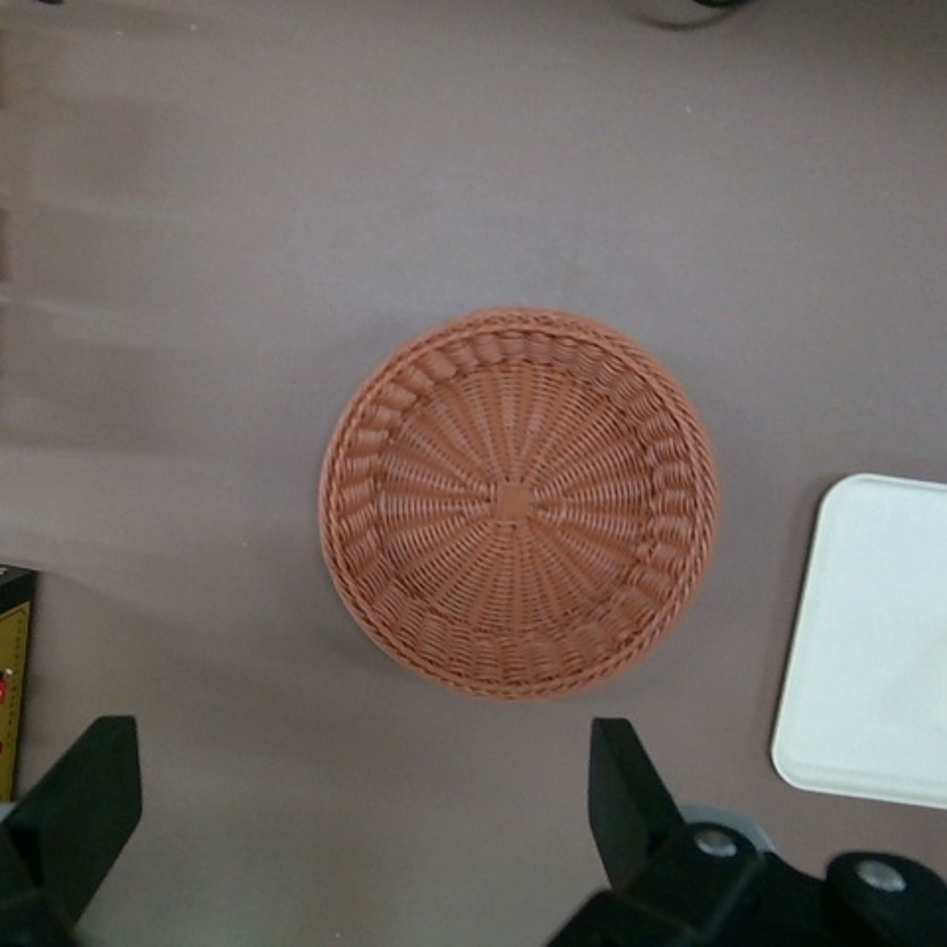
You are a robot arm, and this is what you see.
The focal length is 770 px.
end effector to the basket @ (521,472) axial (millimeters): 441
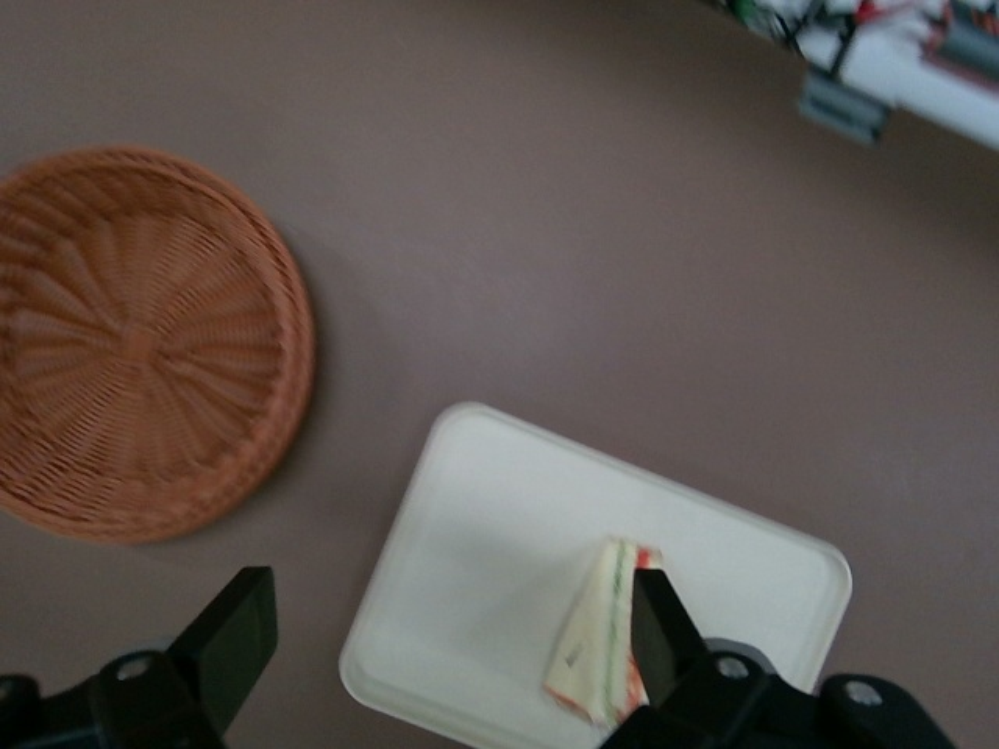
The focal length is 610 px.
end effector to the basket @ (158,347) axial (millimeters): 331
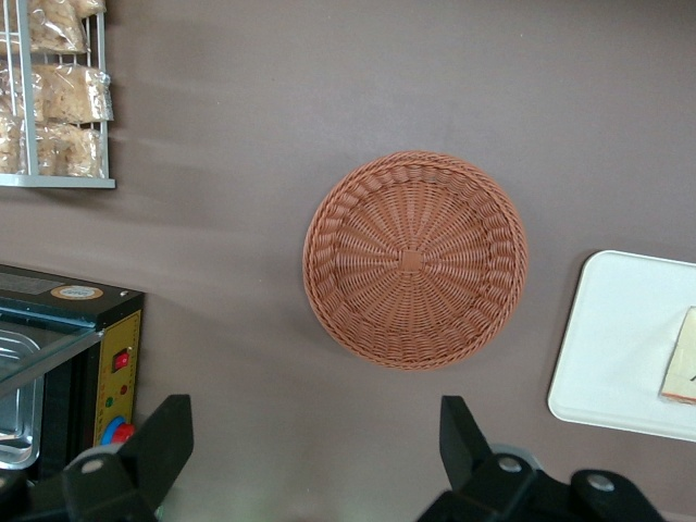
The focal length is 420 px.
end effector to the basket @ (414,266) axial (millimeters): 433
